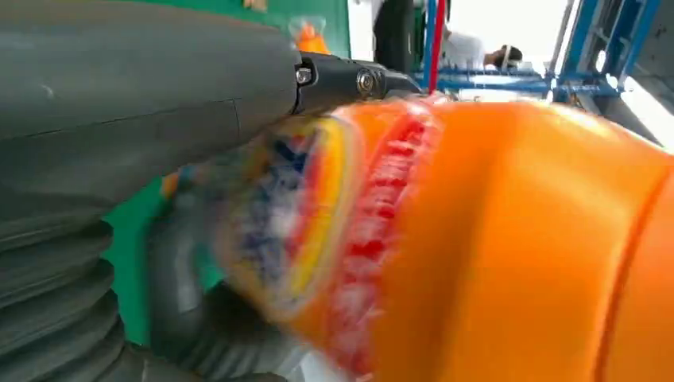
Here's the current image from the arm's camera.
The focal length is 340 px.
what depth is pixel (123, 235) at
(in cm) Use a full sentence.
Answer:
Pixel (123, 235) is at a depth of 28.8 centimeters.
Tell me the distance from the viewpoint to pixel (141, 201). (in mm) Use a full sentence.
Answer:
The estimated depth of pixel (141, 201) from the camera is 303 millimeters.
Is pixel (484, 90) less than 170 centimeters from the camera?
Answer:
No
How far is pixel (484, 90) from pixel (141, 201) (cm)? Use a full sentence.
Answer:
The Euclidean distance from pixel (484, 90) to pixel (141, 201) measures 228.3 centimeters.
